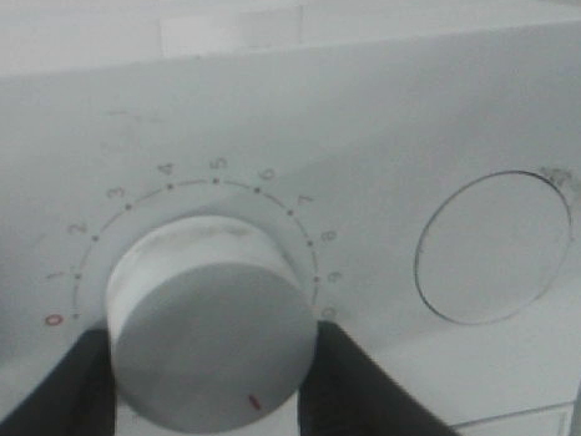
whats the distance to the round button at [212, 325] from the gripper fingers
About 19 millimetres
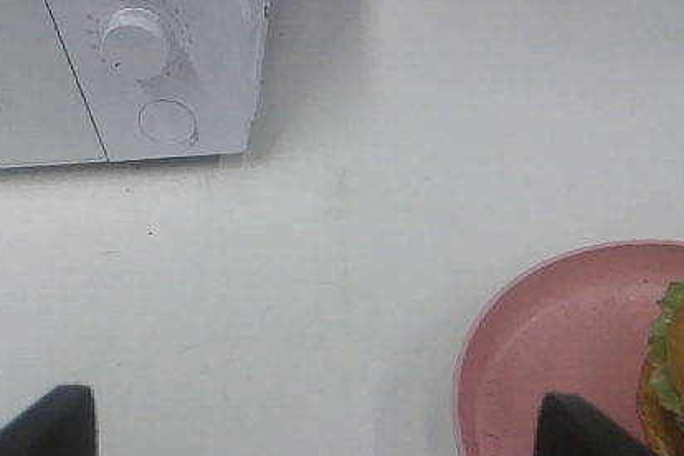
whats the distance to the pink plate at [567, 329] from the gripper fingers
About 322 millimetres
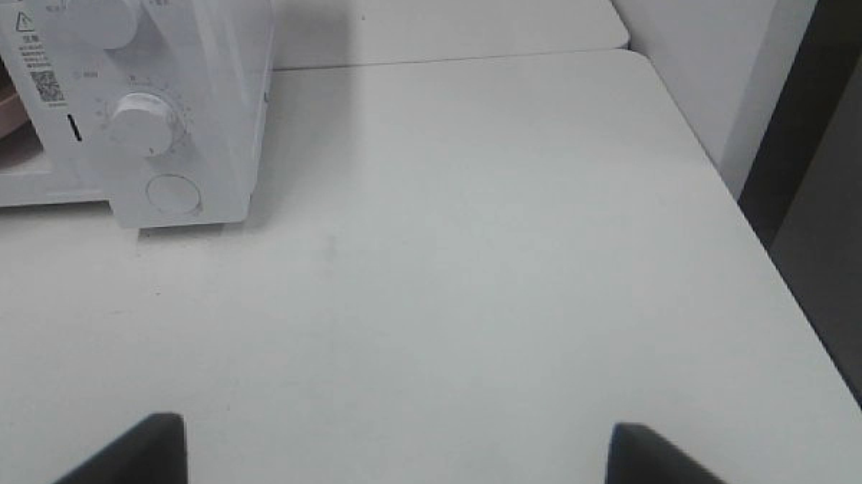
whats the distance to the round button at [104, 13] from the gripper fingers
About 355 millimetres
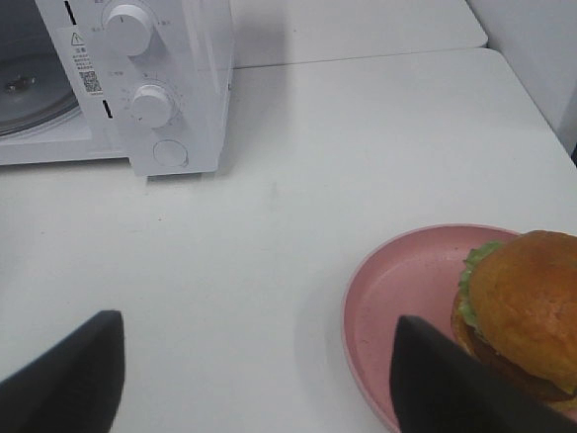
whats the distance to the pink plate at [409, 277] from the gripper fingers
About 322 millimetres
